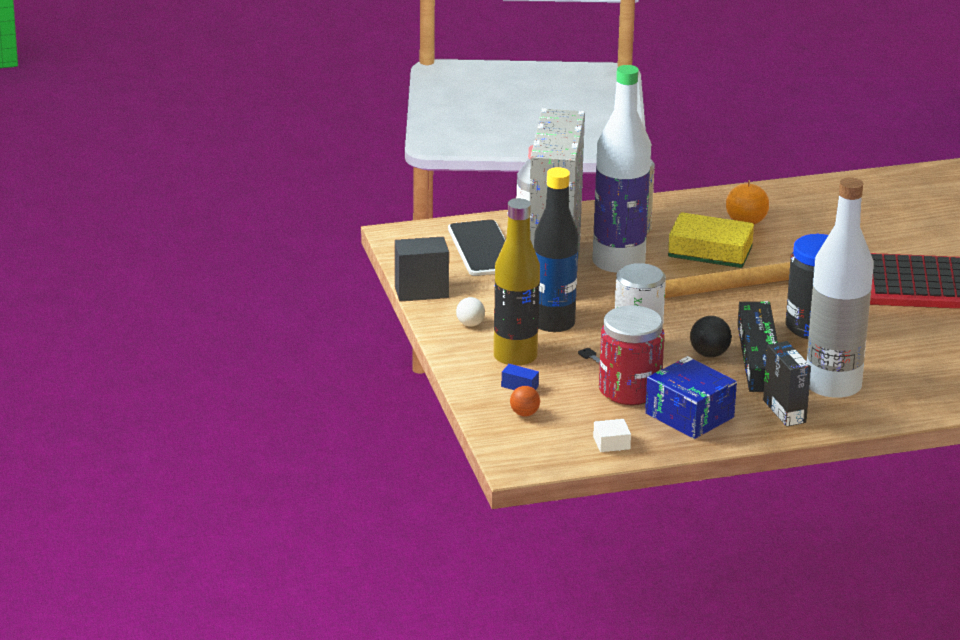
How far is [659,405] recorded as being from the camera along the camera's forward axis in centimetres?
376.1

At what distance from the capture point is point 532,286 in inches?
150.96

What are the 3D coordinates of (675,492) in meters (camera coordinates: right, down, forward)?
(0.345, 0.305, 5.101)

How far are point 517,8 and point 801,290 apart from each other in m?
3.07

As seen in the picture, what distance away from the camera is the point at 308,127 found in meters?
6.33

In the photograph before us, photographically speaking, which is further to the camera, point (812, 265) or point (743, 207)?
point (743, 207)

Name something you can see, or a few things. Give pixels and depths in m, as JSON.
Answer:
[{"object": "ball", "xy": [525, 401], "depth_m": 3.752}, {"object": "sponge", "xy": [711, 240], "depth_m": 4.123}]

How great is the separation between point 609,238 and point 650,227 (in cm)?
13.9

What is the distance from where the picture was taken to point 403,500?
5.07m

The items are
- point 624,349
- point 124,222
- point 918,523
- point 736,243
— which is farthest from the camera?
point 124,222

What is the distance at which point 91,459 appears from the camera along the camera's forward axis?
16.939 feet

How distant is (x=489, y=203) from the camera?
6032mm

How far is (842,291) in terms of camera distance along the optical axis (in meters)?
3.75

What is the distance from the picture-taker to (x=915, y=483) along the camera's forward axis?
16.859ft

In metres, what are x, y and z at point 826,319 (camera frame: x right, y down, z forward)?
(0.453, -0.001, 3.777)

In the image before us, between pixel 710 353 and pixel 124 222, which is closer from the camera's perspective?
pixel 710 353

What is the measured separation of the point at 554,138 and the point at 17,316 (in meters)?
1.91

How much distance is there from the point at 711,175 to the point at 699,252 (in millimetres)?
2041
